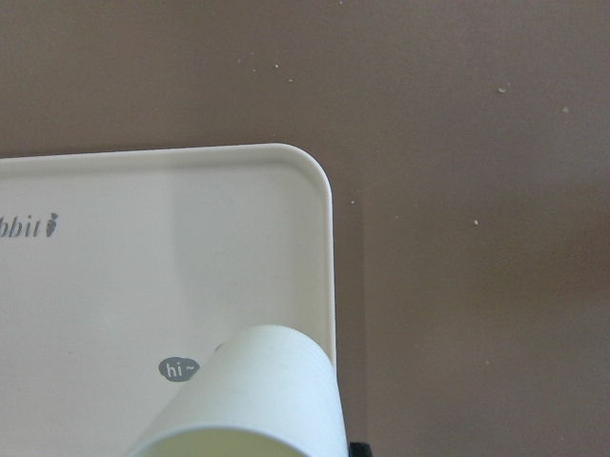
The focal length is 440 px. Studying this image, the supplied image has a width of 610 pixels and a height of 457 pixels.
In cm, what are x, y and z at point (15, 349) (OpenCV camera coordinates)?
(-20.3, 8.6, 30.7)

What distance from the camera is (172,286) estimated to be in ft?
0.939

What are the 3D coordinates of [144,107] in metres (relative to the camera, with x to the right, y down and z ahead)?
(-0.106, -0.079, 0.290)

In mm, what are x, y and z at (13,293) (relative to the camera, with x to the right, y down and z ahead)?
(-204, 47, 307)

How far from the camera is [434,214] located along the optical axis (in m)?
0.259

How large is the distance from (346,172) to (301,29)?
93mm

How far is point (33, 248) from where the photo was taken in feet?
0.997

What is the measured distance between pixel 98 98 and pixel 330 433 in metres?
0.272

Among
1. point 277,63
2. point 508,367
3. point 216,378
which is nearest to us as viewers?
point 216,378

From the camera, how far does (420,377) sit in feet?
0.856

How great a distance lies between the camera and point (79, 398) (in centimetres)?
29.9

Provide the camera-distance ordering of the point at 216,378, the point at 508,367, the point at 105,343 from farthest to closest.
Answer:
the point at 105,343 → the point at 508,367 → the point at 216,378

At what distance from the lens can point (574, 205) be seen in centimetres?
24.5

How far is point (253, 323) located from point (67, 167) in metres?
0.164

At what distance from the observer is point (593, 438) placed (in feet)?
0.803

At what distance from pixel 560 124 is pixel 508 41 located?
0.183ft

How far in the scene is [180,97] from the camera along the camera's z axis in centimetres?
28.6

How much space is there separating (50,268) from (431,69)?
0.916ft

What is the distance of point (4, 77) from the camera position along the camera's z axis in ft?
1.012

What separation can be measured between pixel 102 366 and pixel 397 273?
0.205 metres

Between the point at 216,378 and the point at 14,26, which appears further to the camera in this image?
the point at 14,26

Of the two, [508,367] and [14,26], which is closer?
[508,367]

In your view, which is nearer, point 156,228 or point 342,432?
point 342,432
